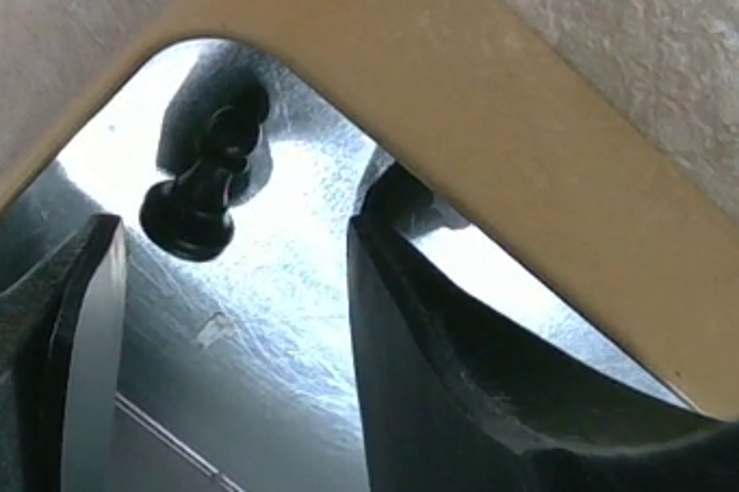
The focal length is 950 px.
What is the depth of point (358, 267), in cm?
13.4
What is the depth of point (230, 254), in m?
0.163
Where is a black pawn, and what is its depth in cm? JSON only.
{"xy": [185, 219], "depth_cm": 13.3}
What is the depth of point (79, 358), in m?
0.103
